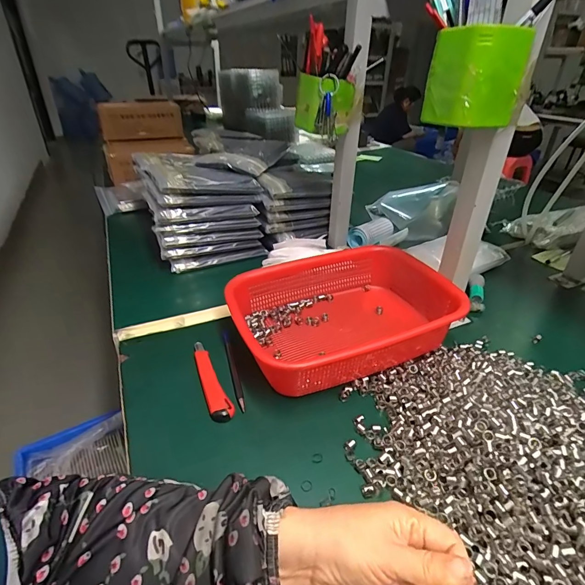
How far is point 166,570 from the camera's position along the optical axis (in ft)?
0.785

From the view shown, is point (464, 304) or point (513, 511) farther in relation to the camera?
point (464, 304)

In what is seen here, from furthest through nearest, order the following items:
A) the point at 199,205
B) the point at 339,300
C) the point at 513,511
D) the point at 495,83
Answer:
the point at 199,205 > the point at 339,300 > the point at 495,83 > the point at 513,511

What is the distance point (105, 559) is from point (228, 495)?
0.085m

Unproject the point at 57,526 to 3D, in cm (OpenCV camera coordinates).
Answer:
(-15.7, 15.6, 24.5)

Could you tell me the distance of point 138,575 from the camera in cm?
23.8

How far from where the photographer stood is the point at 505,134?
1.337ft

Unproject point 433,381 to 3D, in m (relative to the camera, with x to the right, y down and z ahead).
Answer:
(0.161, 0.101, 0.420)

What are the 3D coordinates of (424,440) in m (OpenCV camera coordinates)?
(0.130, 0.147, 0.364)

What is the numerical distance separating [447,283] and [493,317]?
0.153m

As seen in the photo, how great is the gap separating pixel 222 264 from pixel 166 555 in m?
0.538

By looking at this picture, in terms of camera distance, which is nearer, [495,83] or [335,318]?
[495,83]

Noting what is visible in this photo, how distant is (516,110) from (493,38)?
0.289ft

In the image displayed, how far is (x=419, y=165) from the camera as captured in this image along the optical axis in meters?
1.637

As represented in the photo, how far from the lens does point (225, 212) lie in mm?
702

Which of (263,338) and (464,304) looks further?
(263,338)

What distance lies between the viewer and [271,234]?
0.746 meters

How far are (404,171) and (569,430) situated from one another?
149.7 centimetres

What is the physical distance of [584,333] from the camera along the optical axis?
0.591m

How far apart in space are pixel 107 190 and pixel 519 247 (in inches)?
44.82

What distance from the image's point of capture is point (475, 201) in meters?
0.446

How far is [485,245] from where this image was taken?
2.350ft

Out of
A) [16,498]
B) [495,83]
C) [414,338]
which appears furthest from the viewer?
[414,338]
